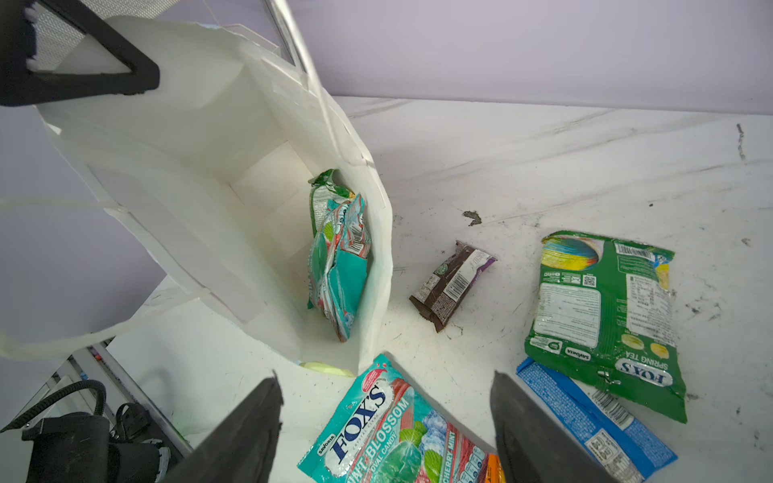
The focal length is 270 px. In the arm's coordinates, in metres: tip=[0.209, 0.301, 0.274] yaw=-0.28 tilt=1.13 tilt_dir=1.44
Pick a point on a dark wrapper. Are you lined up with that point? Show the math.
Dark wrapper: pixel (452, 284)
Spot straight below the gripper: (448, 426)
Offset right in the image ≈ 0.027 m
Offset up in the image ≈ 0.146 m
Image right, in the arm's axes = (cos(yaw), sin(yaw)) = (cos(-0.28), sin(-0.28)) = (0.961, -0.276)
Image up, in the arm's axes = (-sin(yaw), cos(yaw)) = (0.276, 0.961)
Move = offset right × image right + offset up × image up = 0.027 × (0.961, -0.276) + 0.146 × (0.276, 0.961) = (0.066, 0.133) m
Target = tip + move = (0.209, 0.301) + (0.066, 0.133) = (0.275, 0.434) m
Length of the move = √(0.066² + 0.133²) = 0.148 m
Lined up (within 0.02 m)? 0.148 ≥ 0.02, so no
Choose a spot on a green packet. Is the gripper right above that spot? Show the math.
Green packet: pixel (328, 190)
Spot straight below the gripper: (448, 426)
Offset right in the image ≈ -0.105 m
Offset up in the image ≈ 0.235 m
Image right, in the arm's axes = (cos(yaw), sin(yaw)) = (cos(-0.28), sin(-0.28)) = (0.961, -0.276)
Image up, in the arm's axes = (-sin(yaw), cos(yaw)) = (0.276, 0.961)
Move = offset right × image right + offset up × image up = -0.105 × (0.961, -0.276) + 0.235 × (0.276, 0.961) = (-0.036, 0.255) m
Target = tip + move = (0.209, 0.301) + (-0.036, 0.255) = (0.173, 0.556) m
Length of the move = √((-0.036)² + 0.255²) = 0.258 m
Lined up (within 0.02 m)? 0.258 ≥ 0.02, so no
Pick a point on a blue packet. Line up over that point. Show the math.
Blue packet: pixel (594, 422)
Spot straight below the gripper: (448, 426)
Offset right in the image ≈ 0.134 m
Offset up in the image ≈ 0.001 m
Image right, in the arm's axes = (cos(yaw), sin(yaw)) = (cos(-0.28), sin(-0.28)) = (0.961, -0.276)
Image up, in the arm's axes = (-sin(yaw), cos(yaw)) = (0.276, 0.961)
Move = offset right × image right + offset up × image up = 0.134 × (0.961, -0.276) + 0.001 × (0.276, 0.961) = (0.129, -0.036) m
Target = tip + move = (0.209, 0.301) + (0.129, -0.036) = (0.338, 0.265) m
Length of the move = √(0.129² + (-0.036)²) = 0.134 m
Lined up before the move (within 0.02 m)? 0.134 ≥ 0.02, so no
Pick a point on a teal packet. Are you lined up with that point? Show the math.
Teal packet: pixel (340, 268)
Spot straight below the gripper: (448, 426)
Offset right in the image ≈ -0.068 m
Offset up in the image ≈ 0.109 m
Image right, in the arm's axes = (cos(yaw), sin(yaw)) = (cos(-0.28), sin(-0.28)) = (0.961, -0.276)
Image up, in the arm's axes = (-sin(yaw), cos(yaw)) = (0.276, 0.961)
Move = offset right × image right + offset up × image up = -0.068 × (0.961, -0.276) + 0.109 × (0.276, 0.961) = (-0.035, 0.124) m
Target = tip + move = (0.209, 0.301) + (-0.035, 0.124) = (0.174, 0.425) m
Length of the move = √((-0.035)² + 0.124²) = 0.129 m
Lined up (within 0.02 m)? 0.129 ≥ 0.02, so no
